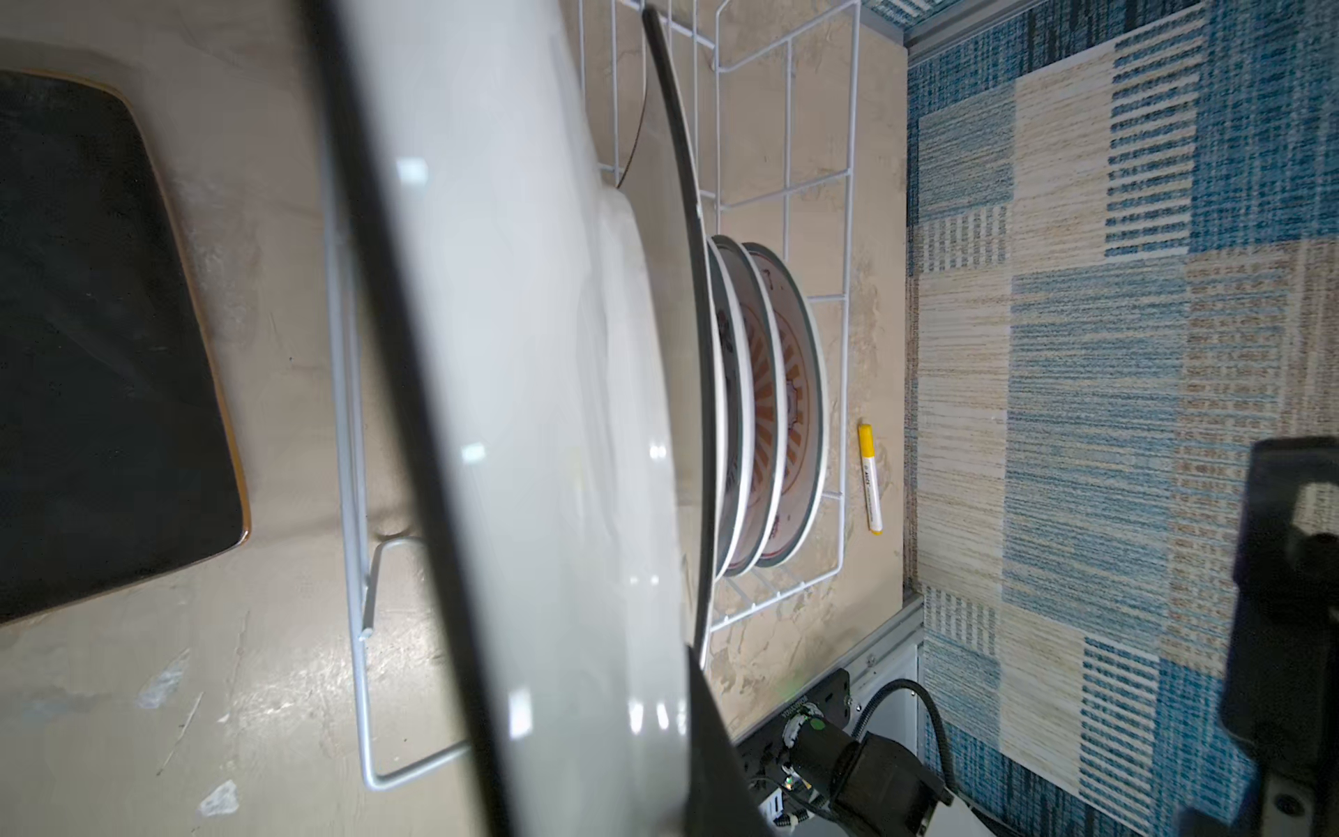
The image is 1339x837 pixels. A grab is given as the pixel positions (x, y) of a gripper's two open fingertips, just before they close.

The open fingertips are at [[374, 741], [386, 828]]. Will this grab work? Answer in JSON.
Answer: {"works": false, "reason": "finger_hits_object"}

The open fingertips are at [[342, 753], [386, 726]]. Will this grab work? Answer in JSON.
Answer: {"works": true}

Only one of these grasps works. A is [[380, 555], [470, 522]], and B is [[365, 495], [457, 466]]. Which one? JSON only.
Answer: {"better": "A", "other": "slips"}

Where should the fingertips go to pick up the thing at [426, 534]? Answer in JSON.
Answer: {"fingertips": [[386, 547], [466, 525]]}

